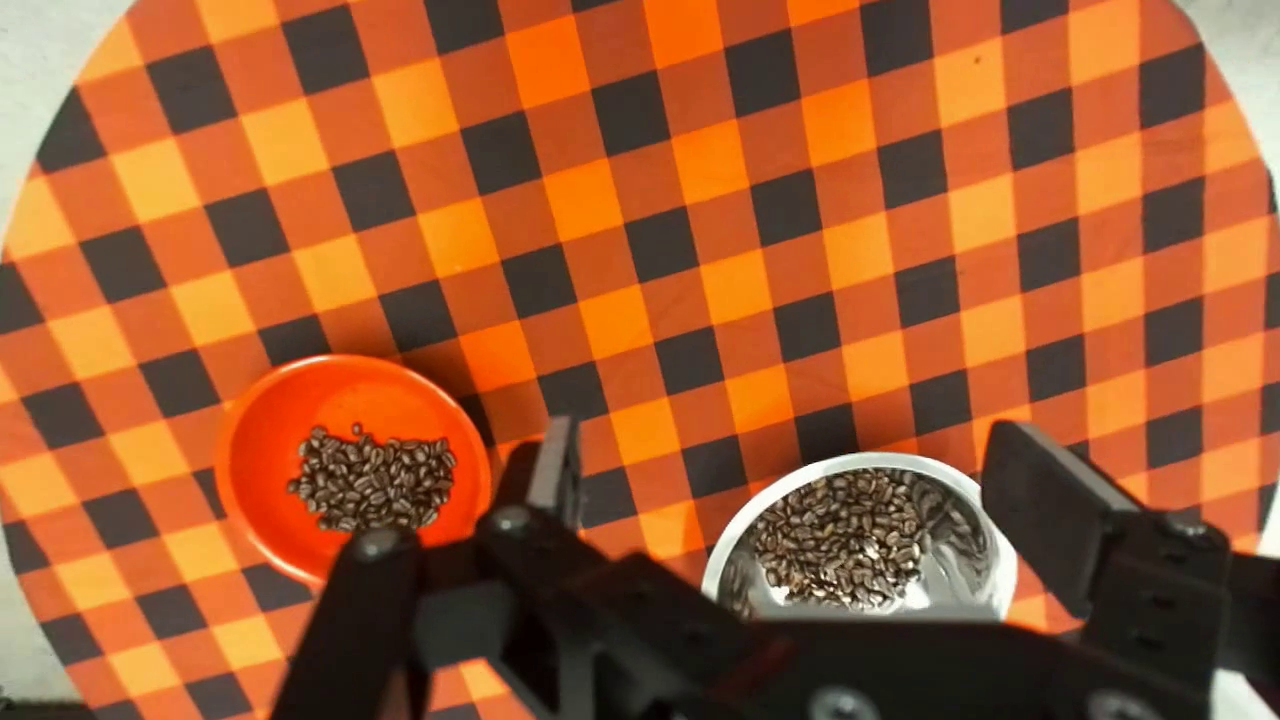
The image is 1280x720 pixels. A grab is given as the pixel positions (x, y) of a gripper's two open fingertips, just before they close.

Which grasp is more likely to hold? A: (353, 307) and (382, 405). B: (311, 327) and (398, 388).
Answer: A

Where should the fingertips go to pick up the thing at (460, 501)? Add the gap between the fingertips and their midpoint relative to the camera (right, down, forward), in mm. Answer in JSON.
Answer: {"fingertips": [[337, 311], [373, 404]], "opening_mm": 64, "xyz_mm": [-181, -1, 466]}

